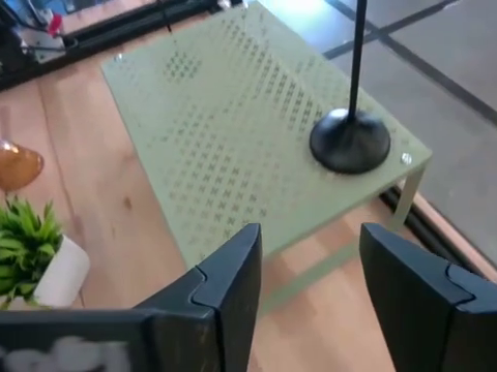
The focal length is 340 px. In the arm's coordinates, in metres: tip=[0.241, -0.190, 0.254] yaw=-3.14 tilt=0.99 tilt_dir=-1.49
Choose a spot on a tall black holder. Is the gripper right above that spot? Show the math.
Tall black holder: at (351, 138)
Where the gripper would land: (329, 364)
Offset right in the picture ≈ 0.028 m
Offset up in the picture ≈ 0.138 m
Picture right, in the arm's axes = (cos(yaw), sin(yaw)) = (cos(-3.14), sin(-3.14)) = (-1.000, -0.002)
Picture up, in the arm's axes = (-sin(yaw), cos(yaw)) = (0.002, -1.000)
Move = offset right × picture right + offset up × picture up = 0.028 × (-1.000, -0.002) + 0.138 × (0.002, -1.000) = (-0.028, -0.138) m
New position = tip + move = (0.241, -0.190) + (-0.028, -0.138) = (0.213, -0.328) m
Length of the move = √((-0.028)² + (-0.138)²) = 0.141 m
Lined up (within 0.02 m)? 0.141 ≥ 0.02, so no
